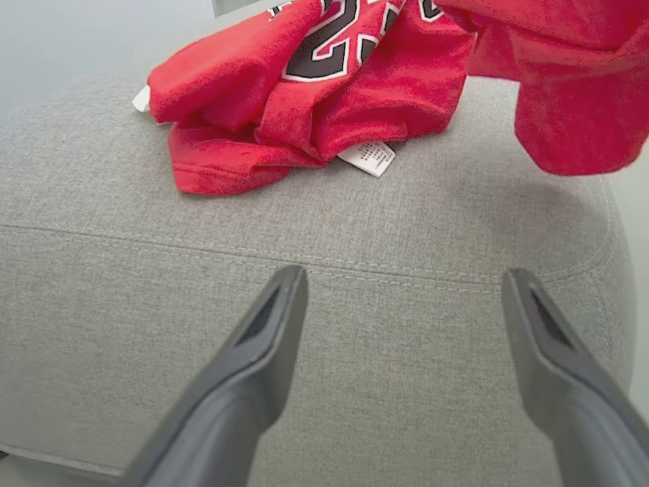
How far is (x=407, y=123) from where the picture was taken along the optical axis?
0.316 m

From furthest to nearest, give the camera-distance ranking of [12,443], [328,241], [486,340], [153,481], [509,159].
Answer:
[12,443]
[509,159]
[328,241]
[486,340]
[153,481]

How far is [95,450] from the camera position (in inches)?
15.18

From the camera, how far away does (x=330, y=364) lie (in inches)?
10.81

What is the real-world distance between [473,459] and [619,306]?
4.90 inches

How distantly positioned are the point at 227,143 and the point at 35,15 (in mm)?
654

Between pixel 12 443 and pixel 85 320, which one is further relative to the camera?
pixel 12 443

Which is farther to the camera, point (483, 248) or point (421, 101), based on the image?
point (421, 101)

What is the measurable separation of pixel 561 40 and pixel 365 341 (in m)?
0.173

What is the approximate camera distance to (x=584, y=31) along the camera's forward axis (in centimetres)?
16.8

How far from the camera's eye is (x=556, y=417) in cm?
7.6

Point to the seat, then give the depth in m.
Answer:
[151,339], 0.301 m

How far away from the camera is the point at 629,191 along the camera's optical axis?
941 mm

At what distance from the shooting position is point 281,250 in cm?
28.2

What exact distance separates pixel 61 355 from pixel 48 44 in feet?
2.160

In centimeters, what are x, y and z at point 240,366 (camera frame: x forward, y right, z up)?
(7.8, -1.3, -1.9)

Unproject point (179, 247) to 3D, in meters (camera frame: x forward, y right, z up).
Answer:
(0.296, -0.082, -0.003)

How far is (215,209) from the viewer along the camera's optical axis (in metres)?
0.303
